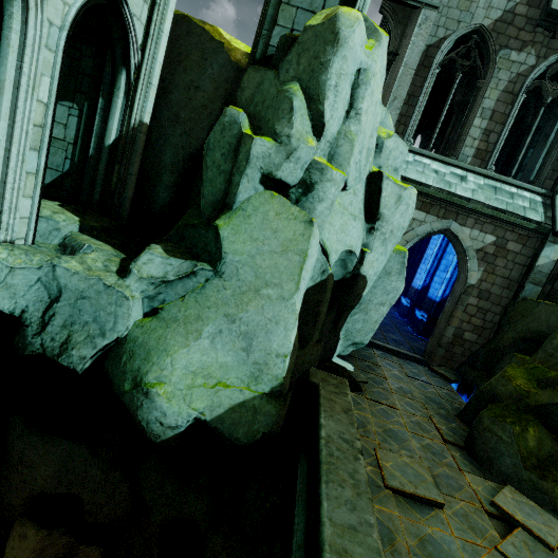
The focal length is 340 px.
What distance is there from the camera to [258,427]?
18.9ft

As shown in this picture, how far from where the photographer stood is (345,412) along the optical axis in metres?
6.38

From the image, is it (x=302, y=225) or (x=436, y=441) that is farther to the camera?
(x=436, y=441)

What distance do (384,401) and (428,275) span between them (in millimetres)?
12663

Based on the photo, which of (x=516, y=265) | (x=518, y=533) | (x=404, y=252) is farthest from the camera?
(x=516, y=265)

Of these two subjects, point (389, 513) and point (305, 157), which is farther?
point (305, 157)

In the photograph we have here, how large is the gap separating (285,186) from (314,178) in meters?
0.58

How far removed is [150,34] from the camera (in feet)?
26.1

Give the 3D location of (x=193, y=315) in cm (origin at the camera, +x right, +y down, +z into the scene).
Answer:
(-152, 66, 604)

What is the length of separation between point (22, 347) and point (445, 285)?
1674 centimetres

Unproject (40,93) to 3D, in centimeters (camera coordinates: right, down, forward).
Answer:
(-409, -318, 595)

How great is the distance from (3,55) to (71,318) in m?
4.30

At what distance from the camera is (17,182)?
19.7 ft

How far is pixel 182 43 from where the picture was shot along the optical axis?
9.25 metres

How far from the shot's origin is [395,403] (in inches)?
360

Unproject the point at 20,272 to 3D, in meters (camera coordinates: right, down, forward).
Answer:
(-4.49, -0.11, 5.91)

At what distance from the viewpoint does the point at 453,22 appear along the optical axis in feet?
39.3

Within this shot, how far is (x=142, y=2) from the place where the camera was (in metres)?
7.64

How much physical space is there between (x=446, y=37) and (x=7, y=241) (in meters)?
14.5

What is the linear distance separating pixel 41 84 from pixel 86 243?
2806mm

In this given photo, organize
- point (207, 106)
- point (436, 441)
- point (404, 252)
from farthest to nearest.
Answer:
point (404, 252) → point (207, 106) → point (436, 441)

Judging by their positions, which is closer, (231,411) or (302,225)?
(231,411)

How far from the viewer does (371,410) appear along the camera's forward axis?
27.5ft
